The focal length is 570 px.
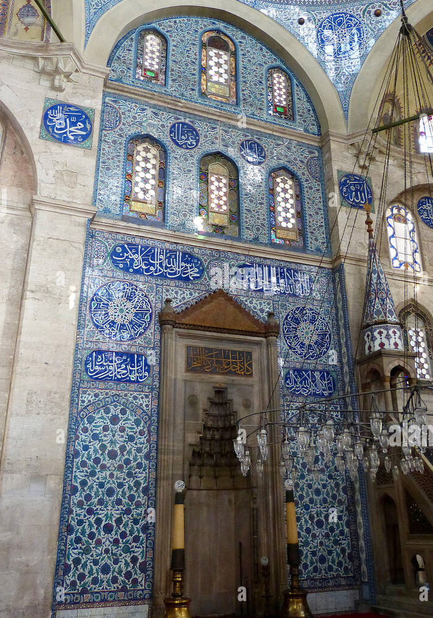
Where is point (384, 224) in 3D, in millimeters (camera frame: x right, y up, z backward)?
(2659, 1335, -8873)

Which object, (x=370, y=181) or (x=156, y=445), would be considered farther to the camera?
(x=370, y=181)

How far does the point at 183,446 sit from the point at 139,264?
2230 millimetres

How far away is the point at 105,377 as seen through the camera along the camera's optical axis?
6.29 m

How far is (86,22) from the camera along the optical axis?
7.68 meters

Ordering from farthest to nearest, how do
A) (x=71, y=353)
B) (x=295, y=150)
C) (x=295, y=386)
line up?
(x=295, y=150) → (x=295, y=386) → (x=71, y=353)

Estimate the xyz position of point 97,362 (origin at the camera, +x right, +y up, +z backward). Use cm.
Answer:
(-130, -59, -631)

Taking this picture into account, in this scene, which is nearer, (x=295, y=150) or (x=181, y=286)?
(x=181, y=286)

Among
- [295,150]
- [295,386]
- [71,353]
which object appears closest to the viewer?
[71,353]

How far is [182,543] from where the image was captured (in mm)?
5665

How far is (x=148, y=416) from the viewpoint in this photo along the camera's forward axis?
20.8 ft

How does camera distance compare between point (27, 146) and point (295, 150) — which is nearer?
point (27, 146)

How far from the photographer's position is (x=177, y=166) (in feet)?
25.5

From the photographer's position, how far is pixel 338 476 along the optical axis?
7124mm

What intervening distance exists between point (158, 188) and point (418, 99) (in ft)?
16.1

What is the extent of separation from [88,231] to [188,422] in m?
2.54

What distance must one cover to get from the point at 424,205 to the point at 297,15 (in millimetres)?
3879

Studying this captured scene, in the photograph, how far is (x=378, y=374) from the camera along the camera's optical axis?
7.07m

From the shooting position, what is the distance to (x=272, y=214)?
8194 millimetres

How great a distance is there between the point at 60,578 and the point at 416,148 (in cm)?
850

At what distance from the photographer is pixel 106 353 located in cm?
639

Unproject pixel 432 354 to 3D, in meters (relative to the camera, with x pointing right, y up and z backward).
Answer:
(3.27, -0.69, -8.44)

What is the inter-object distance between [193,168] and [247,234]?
1185 mm
